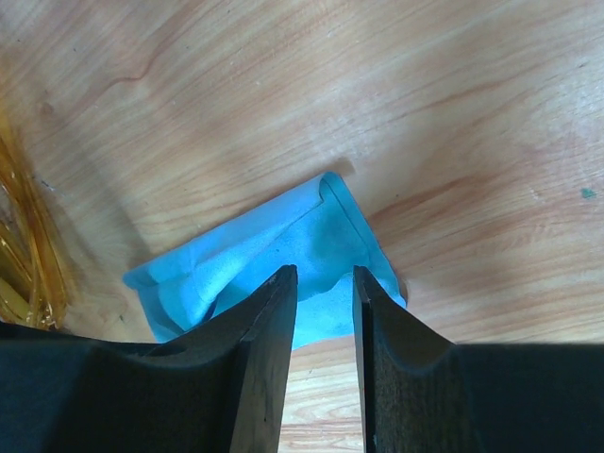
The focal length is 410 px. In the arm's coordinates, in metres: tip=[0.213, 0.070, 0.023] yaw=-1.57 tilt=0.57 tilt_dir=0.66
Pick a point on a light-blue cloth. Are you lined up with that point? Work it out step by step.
Light-blue cloth: at (306, 230)
Spot straight below the gripper: (331, 267)
Error right in the image ~ -0.010 m
Error up in the image ~ 0.014 m
Image right, in the arm's axes = (cos(yaw), sin(yaw)) = (cos(-1.57), sin(-1.57)) = (0.001, -1.000)
Image up, in the arm's axes = (-sin(yaw), cos(yaw)) = (1.000, 0.001)
Move = error right * image right + error up * image up = -0.010 * (0.001, -1.000) + 0.014 * (1.000, 0.001) = (0.014, 0.010) m
New position = tip + move = (0.213, 0.070) + (0.014, 0.010) = (0.227, 0.080) m
Length of the move = sqrt(0.014**2 + 0.010**2) = 0.017 m
Lined up (within 0.02 m)? 0.017 < 0.02, so yes
